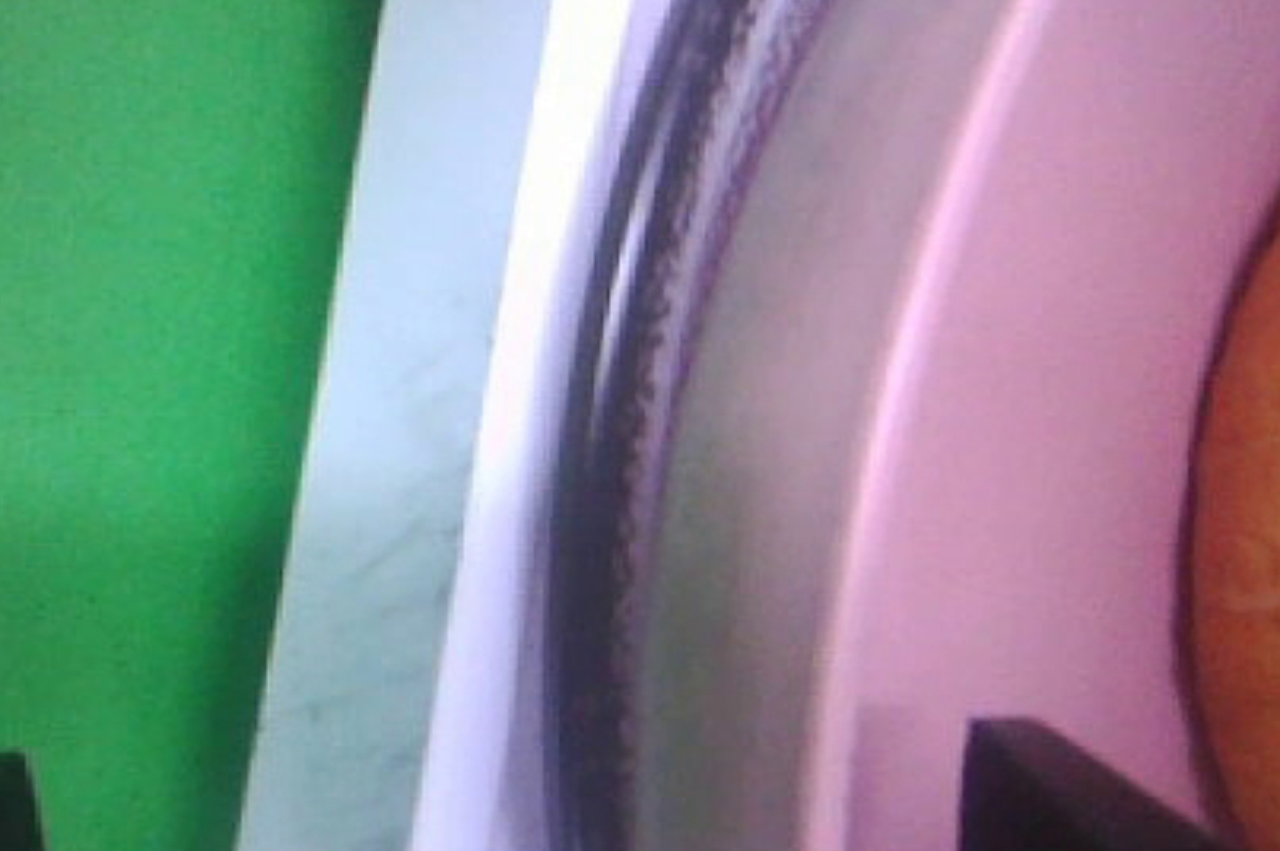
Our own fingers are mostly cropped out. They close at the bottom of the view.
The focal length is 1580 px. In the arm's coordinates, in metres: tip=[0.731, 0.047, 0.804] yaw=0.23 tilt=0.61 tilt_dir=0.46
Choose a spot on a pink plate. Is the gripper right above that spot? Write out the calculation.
Pink plate: at (1056, 522)
Spot straight below the gripper: (486, 846)
Gap right in the image ≈ 0.076 m
Gap up in the image ≈ 0.012 m
Image right, in the arm's axes = (cos(yaw), sin(yaw)) = (cos(0.23), sin(0.23)) = (0.974, 0.228)
Image up, in the arm's axes = (-sin(yaw), cos(yaw)) = (-0.228, 0.974)
Move = gap right × image right + gap up × image up = 0.076 × (0.974, 0.228) + 0.012 × (-0.228, 0.974) = (0.071, 0.029) m
Target = tip + move = (0.731, 0.047) + (0.071, 0.029) = (0.802, 0.076) m
Length of the move = √(0.071² + 0.029²) = 0.077 m
Lined up (within 0.02 m)? 0.077 ≥ 0.02, so no
